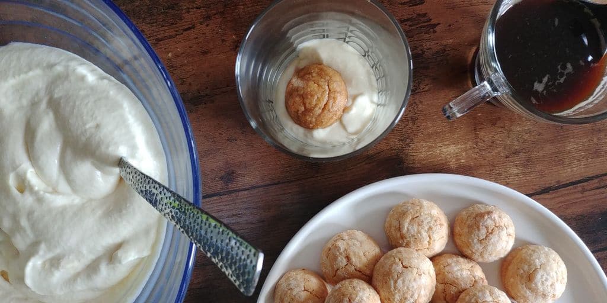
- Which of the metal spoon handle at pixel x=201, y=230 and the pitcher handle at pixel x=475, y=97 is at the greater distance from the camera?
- The pitcher handle
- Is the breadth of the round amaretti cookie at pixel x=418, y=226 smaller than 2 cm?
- No
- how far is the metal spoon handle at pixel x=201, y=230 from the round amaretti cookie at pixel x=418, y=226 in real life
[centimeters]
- 13.6 cm
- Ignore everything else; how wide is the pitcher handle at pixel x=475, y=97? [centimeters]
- 1.0 cm
